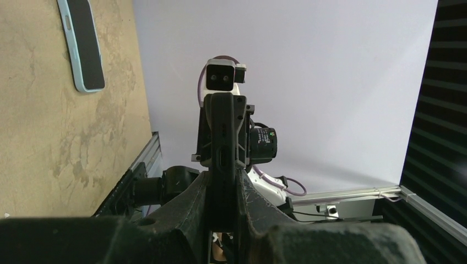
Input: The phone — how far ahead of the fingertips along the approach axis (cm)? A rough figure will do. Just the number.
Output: 24
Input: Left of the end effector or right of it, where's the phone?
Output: left
